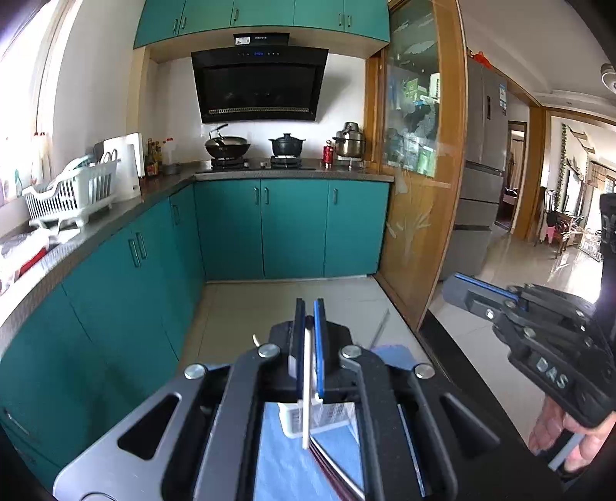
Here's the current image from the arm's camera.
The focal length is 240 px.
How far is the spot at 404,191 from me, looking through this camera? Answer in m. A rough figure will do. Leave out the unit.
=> 1.4
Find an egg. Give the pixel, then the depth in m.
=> No egg in this image.
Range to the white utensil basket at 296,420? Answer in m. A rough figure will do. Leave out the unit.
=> 0.3
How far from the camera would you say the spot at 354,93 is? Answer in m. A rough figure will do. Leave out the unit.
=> 1.6
